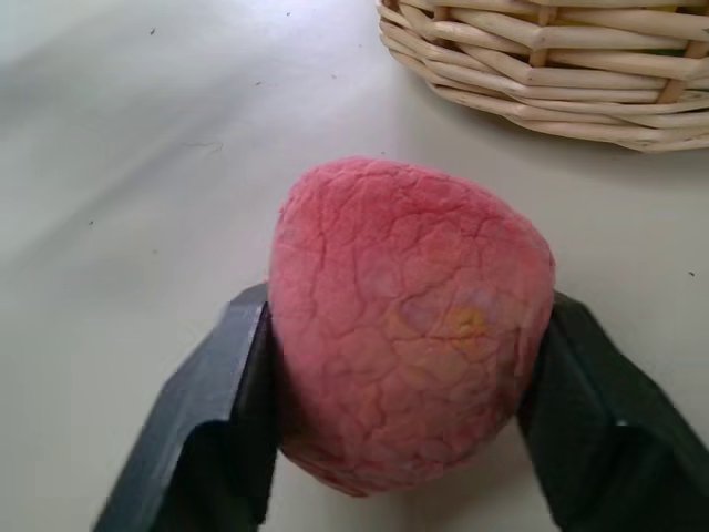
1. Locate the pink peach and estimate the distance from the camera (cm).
(410, 321), 6.4 cm
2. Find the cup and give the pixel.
No cup in view, so I can't say.
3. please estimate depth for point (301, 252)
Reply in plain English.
Roughly 7.1 cm.
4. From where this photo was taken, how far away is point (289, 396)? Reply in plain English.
It's 6.9 cm away.
